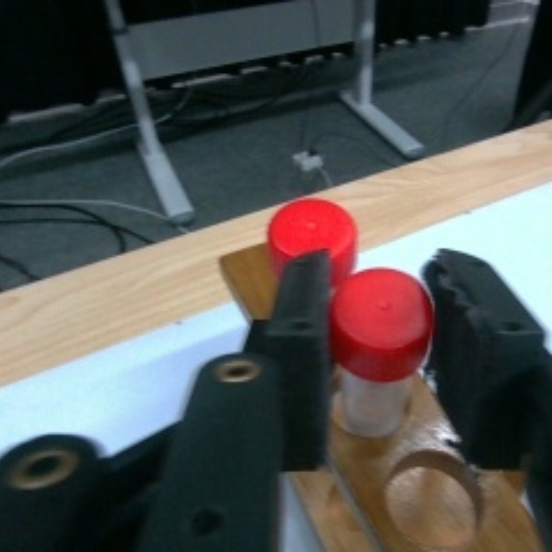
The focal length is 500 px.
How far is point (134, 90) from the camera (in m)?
1.392
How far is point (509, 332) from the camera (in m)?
0.071
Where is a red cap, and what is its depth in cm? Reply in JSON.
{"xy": [380, 316], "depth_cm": 8.4}
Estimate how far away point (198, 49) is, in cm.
145.9
